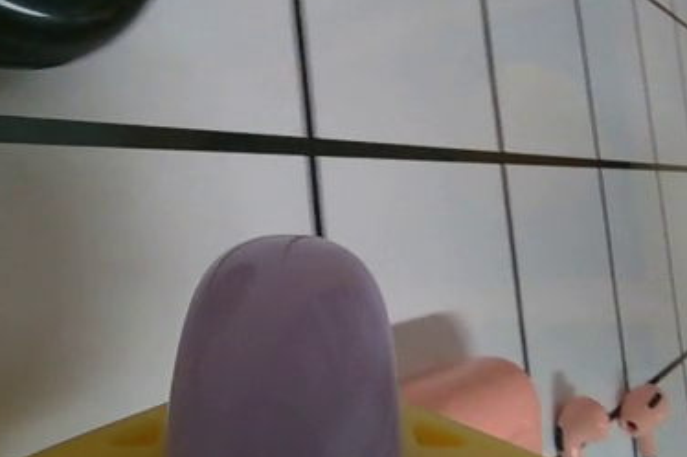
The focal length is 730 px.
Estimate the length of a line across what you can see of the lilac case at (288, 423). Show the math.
Actual size ≈ 2.1 cm
Opposite edges: (166, 423), (399, 423)
Size in the image = 399 - 166 = 233 px
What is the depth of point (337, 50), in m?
0.170
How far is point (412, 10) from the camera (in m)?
0.201
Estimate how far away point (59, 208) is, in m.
0.109
